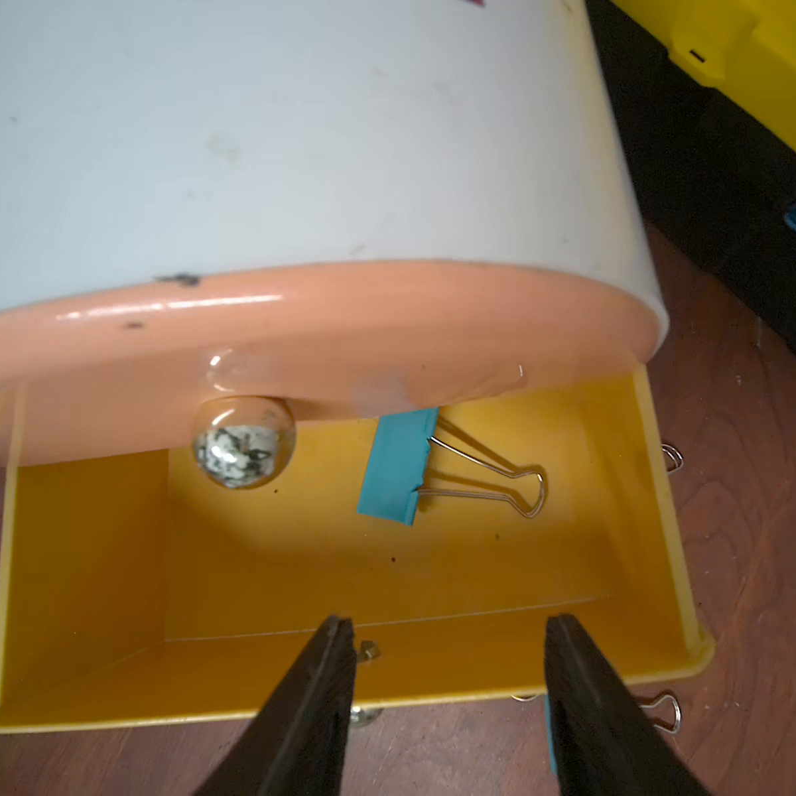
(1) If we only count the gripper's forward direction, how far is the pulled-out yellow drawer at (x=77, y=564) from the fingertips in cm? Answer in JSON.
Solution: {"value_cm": 6.1}
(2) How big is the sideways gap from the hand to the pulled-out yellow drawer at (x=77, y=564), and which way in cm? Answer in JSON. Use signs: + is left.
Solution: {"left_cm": 14.4}
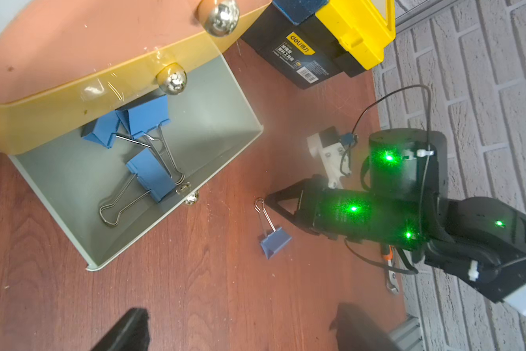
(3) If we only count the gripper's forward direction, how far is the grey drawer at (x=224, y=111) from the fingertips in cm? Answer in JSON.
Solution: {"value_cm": 25.4}
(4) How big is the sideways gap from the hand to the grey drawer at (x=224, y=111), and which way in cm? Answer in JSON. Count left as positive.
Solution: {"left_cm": 2.6}
